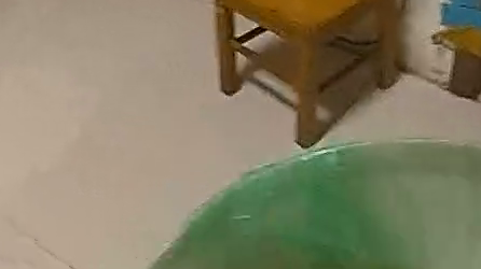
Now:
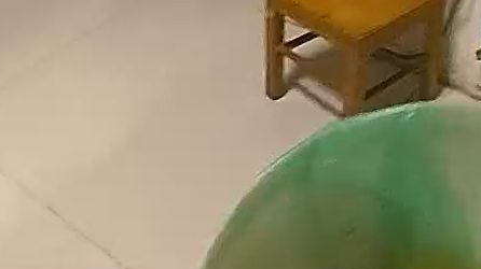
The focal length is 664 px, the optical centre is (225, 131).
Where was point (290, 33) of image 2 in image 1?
[240, 28]
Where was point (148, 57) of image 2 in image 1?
[100, 58]
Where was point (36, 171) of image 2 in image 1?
out of view
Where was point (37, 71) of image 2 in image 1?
out of view
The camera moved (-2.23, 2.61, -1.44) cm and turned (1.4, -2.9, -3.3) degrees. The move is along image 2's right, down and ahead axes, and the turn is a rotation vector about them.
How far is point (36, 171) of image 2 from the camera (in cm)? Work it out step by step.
Same point in image 1: out of view, so can't triangulate
Depth by eye ≈ 124.9 cm
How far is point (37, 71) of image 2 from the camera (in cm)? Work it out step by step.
Same point in image 1: out of view, so can't triangulate
Depth by eye ≈ 150.9 cm
